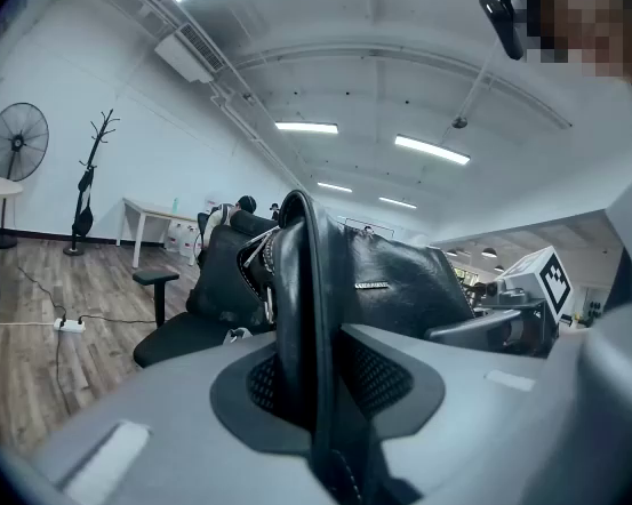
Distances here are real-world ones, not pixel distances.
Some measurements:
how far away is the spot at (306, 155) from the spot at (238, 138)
Around 2.14 m.
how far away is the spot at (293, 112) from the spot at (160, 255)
Around 3.71 m.
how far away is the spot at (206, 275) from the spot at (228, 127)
Around 3.65 m.
